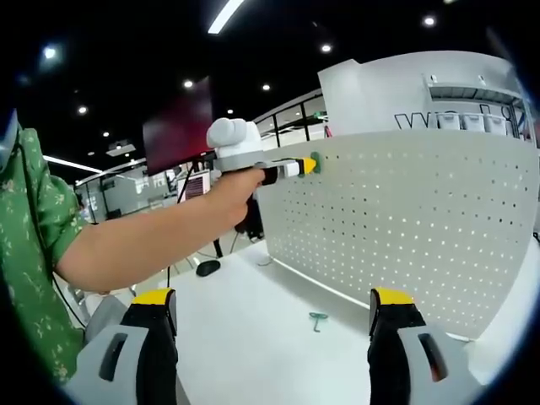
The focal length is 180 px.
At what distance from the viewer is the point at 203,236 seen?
0.211m

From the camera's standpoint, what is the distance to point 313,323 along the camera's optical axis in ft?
1.080

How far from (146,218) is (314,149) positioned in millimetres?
319

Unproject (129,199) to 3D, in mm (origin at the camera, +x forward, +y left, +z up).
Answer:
(4488, 4732, 312)

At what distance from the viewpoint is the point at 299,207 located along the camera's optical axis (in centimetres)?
43.5

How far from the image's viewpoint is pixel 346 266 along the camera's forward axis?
36.1 cm

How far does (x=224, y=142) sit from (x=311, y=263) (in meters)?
0.378

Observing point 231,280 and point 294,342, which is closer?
point 294,342

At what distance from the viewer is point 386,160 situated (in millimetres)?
232

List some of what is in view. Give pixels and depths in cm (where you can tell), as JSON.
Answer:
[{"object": "green patterned sleeve", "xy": [56, 207]}, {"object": "counter", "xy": [245, 329], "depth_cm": 33.9}, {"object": "pegboard", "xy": [406, 219], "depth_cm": 22.8}]

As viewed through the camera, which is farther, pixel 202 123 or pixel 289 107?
pixel 289 107

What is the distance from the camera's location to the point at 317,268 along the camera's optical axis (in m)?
0.444

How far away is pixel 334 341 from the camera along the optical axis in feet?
0.883

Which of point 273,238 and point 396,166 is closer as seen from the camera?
point 396,166

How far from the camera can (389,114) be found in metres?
1.862

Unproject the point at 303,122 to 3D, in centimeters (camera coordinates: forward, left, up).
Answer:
(370.7, -69.4, 197.3)

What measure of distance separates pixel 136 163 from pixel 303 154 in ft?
21.235

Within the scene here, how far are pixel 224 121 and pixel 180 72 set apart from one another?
3.321 meters
